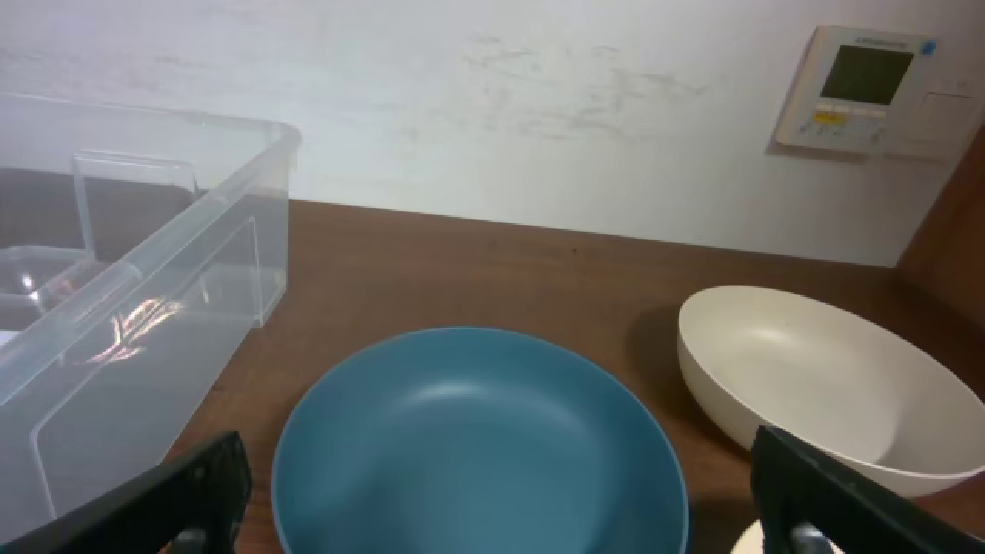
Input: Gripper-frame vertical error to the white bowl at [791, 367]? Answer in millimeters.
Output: The gripper's vertical error to the white bowl at [791, 367], expressed in its own frame, is 176 millimeters down.
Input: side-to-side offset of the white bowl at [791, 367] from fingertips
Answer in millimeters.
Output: The left-right offset of the white bowl at [791, 367] with respect to the end effector is 257 millimeters to the right.
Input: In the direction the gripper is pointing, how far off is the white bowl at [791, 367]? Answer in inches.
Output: Counting only the direction the gripper points, the white bowl at [791, 367] is ahead of the jaw tips by 11.1 inches.
